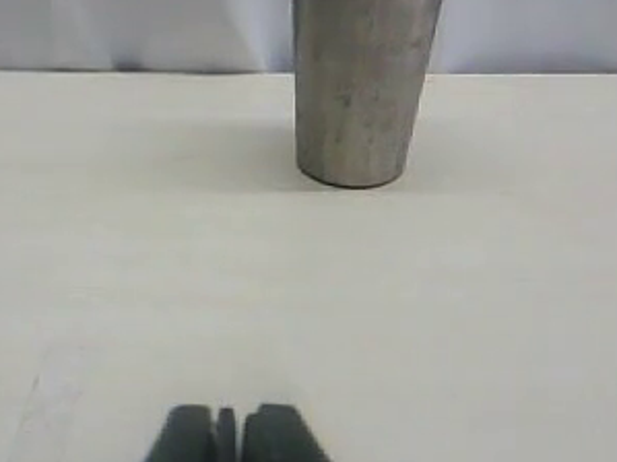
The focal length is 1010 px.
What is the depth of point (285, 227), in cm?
51.3
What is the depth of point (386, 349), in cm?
43.1
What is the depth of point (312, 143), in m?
0.548
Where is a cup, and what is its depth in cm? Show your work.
Location: (372, 31)
Edge pixels: (294, 35), (434, 35)
Apparent size = 434 - 294 = 140 px
True size ≈ 7.0 cm
Depth = focal length × true size / apparent size = 1010 × 7.0 / 140 = 50.5 cm
